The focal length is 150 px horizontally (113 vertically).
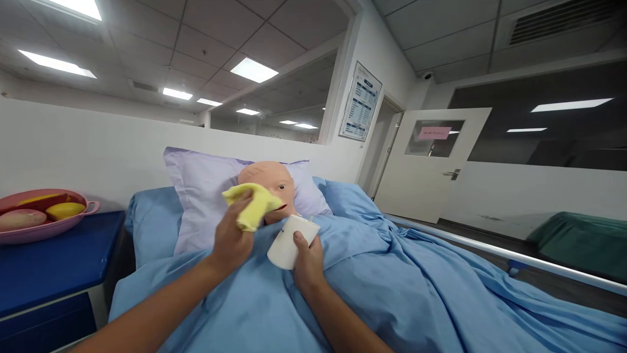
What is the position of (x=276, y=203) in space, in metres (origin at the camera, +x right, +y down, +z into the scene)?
(-0.063, 0.061, 0.257)

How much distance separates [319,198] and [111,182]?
856mm

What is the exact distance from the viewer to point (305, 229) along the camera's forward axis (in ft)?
1.02

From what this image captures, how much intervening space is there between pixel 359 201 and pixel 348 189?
0.09 metres

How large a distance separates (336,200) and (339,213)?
7.6cm

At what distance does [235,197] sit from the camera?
0.900ft

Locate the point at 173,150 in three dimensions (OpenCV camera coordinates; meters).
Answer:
(-0.398, -0.101, 0.356)

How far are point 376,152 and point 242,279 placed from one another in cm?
302.0

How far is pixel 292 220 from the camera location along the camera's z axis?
323mm

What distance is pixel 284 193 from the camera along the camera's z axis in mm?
394

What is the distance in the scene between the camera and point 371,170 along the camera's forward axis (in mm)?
3164

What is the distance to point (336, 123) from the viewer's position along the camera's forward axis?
147.4 cm

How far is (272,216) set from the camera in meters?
0.39

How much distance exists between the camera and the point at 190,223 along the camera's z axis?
0.34m

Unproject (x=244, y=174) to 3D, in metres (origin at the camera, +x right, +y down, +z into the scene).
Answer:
(-0.179, -0.005, 0.378)

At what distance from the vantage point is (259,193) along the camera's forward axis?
9.54 inches
